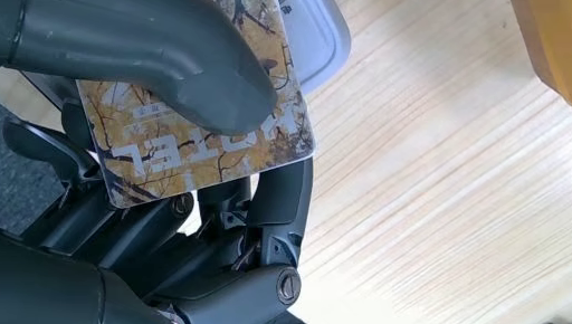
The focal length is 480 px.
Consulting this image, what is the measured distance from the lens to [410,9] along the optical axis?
18.6 centimetres

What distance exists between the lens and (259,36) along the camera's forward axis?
0.389 ft

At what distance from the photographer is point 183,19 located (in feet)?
0.298

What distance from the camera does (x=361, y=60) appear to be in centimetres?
19.3

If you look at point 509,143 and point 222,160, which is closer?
point 222,160

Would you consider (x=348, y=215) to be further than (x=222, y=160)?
Yes

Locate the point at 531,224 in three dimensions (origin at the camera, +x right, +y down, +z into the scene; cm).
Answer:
(13.5, 3.5, 27.3)

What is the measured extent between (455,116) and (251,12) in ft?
0.434

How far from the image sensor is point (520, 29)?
202mm

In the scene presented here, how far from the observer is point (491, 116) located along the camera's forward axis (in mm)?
223

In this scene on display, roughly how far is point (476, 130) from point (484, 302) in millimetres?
134

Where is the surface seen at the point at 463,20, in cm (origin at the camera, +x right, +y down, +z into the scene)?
(6.9, -5.5, 19.4)

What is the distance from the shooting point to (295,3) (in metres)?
0.141

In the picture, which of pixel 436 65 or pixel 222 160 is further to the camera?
pixel 436 65

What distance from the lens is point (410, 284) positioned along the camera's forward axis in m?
0.277

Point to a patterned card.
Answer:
(199,140)

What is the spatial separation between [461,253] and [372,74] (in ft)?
0.427

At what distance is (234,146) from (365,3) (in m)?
0.088
